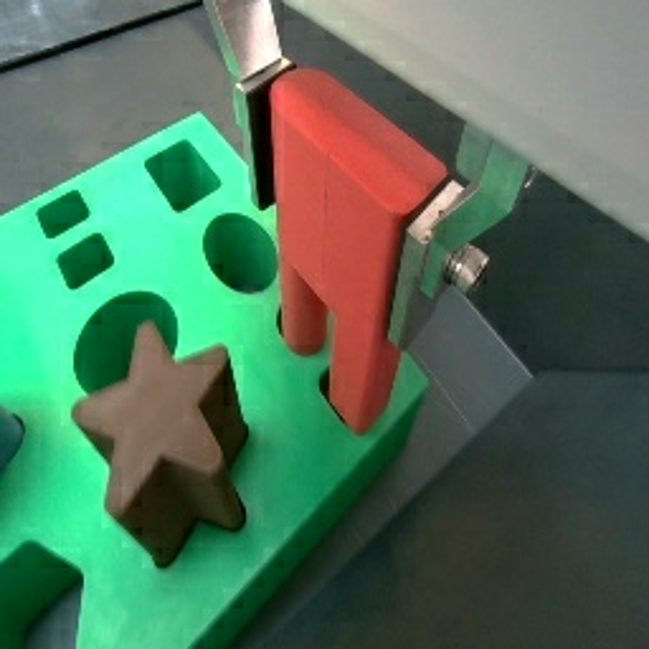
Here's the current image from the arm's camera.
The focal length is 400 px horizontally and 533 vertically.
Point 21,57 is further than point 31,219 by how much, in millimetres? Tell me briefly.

Around 171 millimeters deeper.

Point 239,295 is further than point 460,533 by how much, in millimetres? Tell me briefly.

Around 49 millimeters deeper.

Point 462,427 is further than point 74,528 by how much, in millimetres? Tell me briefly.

Around 78 millimeters deeper.

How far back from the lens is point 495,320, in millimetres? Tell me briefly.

Around 271 millimeters.

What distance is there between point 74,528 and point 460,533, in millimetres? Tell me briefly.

About 163 millimeters.

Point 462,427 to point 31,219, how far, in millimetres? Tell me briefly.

Around 284 millimeters, point to point.

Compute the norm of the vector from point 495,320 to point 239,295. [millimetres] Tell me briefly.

It's about 174 millimeters.

